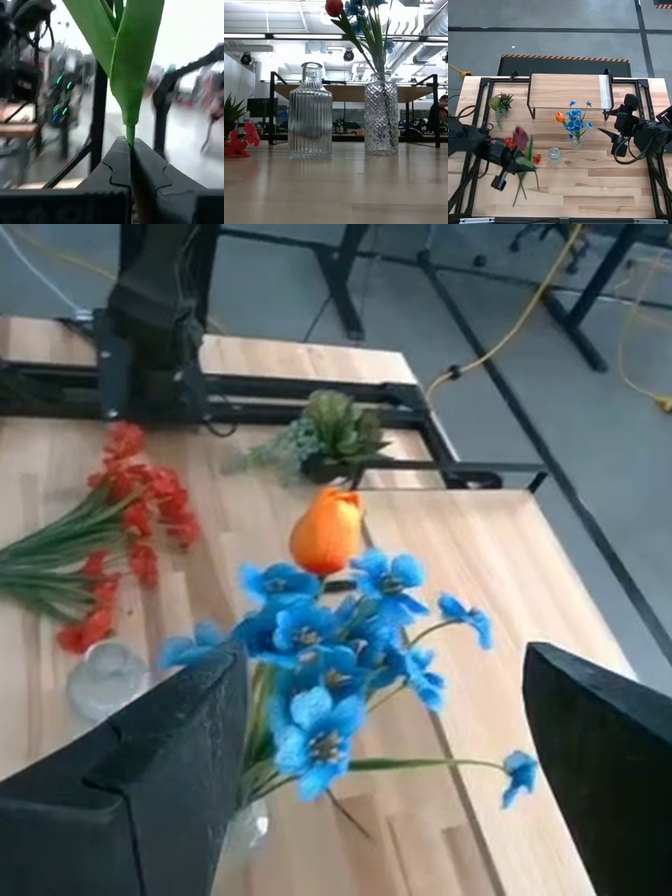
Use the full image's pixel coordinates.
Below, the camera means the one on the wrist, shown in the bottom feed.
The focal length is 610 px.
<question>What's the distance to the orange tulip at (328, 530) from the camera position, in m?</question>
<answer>Looks like 0.285 m.</answer>
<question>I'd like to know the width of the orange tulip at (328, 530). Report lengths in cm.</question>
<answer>Around 3.2 cm across.</answer>
